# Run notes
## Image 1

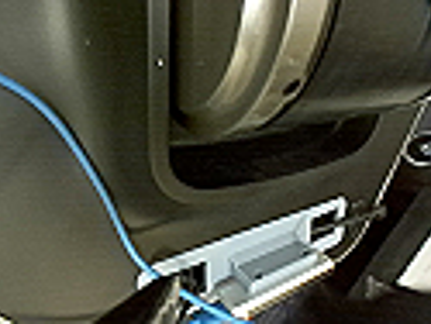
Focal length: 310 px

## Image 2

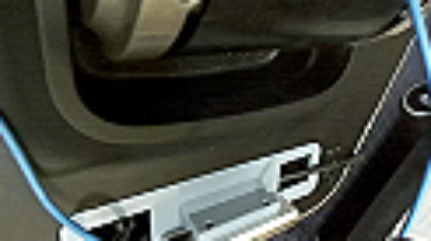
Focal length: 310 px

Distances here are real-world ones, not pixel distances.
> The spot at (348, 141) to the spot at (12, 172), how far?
27.7 centimetres
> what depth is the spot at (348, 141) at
30.8 centimetres
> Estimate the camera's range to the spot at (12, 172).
15.6 centimetres
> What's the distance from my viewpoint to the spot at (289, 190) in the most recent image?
27.5 centimetres
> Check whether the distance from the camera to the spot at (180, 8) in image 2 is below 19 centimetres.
Yes
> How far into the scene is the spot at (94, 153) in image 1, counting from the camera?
15.7 centimetres
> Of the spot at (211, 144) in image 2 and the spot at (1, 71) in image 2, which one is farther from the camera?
The spot at (211, 144) in image 2
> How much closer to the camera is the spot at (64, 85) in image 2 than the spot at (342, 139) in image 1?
13.5 centimetres
